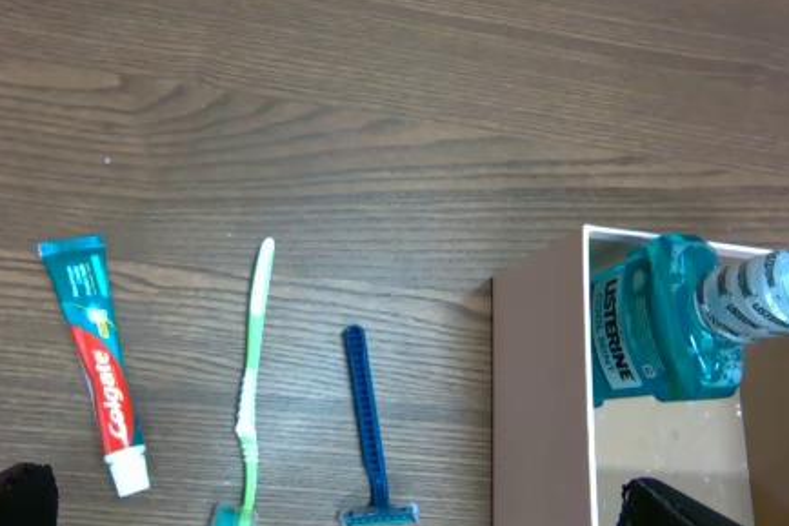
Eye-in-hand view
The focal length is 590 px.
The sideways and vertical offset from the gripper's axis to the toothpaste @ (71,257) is 14.6 centimeters left and 5.6 centimeters down.
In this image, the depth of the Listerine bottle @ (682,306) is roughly 25.0 centimeters.
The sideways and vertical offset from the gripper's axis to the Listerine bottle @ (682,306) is 14.8 centimeters right and 4.4 centimeters down.
